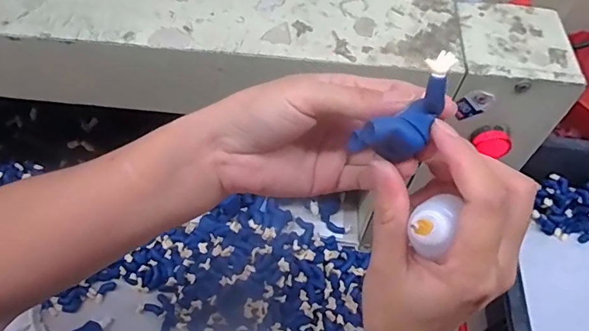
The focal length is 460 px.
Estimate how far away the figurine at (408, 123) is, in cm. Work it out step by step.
Edges: (451, 52), (352, 152)
Real size ≈ 6.2 cm
Size in the image = √((451 - 352)² + (152 - 52)²) = 141 px
Distance from the camera = focal length · real size / size in the image = 460 · 6.2 / 141 = 20.2 cm
